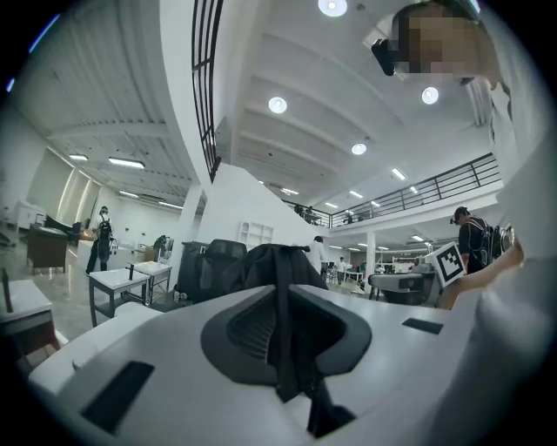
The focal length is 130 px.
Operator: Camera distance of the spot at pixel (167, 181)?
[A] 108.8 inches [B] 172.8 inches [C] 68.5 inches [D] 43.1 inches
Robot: A
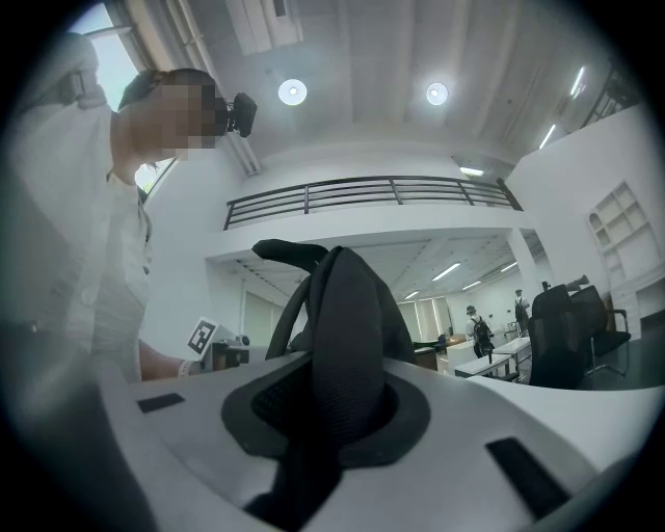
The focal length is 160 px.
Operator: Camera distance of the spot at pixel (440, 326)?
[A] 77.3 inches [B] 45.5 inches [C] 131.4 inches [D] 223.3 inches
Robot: D
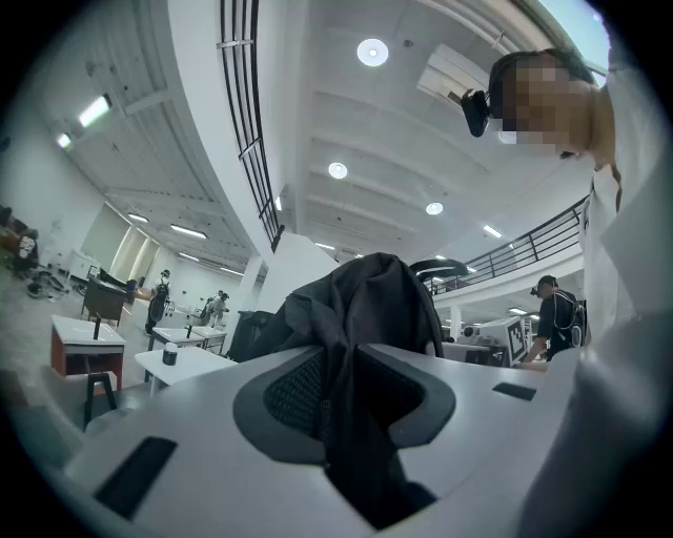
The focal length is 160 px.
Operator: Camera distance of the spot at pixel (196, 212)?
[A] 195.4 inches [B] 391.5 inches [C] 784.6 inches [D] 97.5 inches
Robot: D
